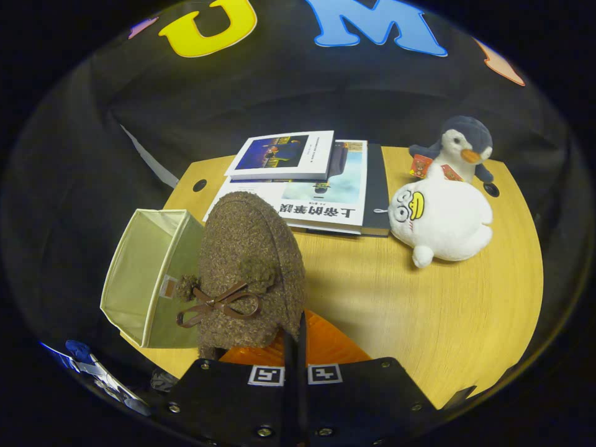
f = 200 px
From the camera's viewpoint, the closer of the open beige storage box at <148, 279> and the spot at <170, 149> is the open beige storage box at <148, 279>.
From the camera's viewpoint, the closer of the spot at <133, 210> and the wooden table at <439, 310> is the wooden table at <439, 310>.
From the camera's viewpoint, the closer of the spot at <349, 132> and the spot at <185, 362> is the spot at <185, 362>.
A string stretched from the open beige storage box at <148, 279> to the wooden table at <439, 310> would measure 60.6 cm.
The spot at <284, 197> is at a depth of 39.2 cm.
In camera coordinates, the spot at <148, 264> has a depth of 37.4 cm.
The z-distance from the camera to the spot at <367, 235> is 38.0 cm.
